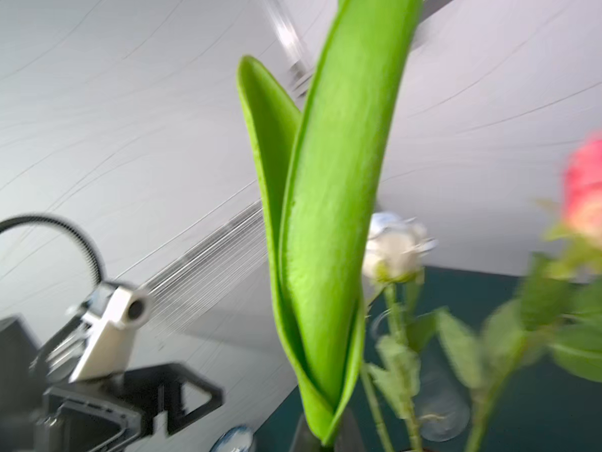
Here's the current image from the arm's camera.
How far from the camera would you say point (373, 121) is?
Roughly 6 centimetres.
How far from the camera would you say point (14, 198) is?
Roughly 64 centimetres.
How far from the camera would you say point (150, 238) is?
Roughly 74 centimetres.
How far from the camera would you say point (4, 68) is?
Roughly 64 centimetres.
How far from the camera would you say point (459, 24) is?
Roughly 53 centimetres.
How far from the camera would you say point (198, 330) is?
Roughly 78 centimetres.
